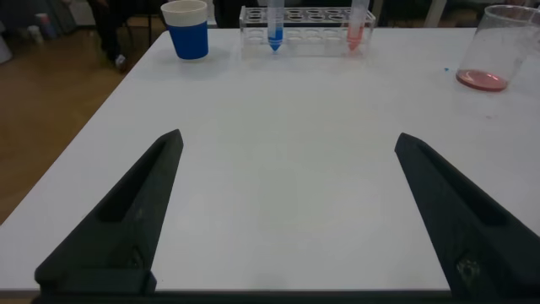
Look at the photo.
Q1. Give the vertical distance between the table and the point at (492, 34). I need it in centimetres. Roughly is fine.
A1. 8 centimeters

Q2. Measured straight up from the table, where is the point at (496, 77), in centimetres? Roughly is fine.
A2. 3 centimeters

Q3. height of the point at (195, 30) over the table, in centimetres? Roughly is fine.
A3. 6 centimeters

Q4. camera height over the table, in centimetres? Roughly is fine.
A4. 22 centimeters

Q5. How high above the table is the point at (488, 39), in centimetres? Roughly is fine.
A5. 8 centimeters

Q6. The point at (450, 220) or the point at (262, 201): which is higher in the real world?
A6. the point at (450, 220)

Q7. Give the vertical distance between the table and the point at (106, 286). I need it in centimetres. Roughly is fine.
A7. 15 centimeters

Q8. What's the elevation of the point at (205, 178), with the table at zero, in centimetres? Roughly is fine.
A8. 0 centimeters

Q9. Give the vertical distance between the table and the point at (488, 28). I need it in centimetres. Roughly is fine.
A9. 9 centimeters

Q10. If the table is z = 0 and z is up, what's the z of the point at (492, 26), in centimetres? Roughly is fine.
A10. 9 centimeters

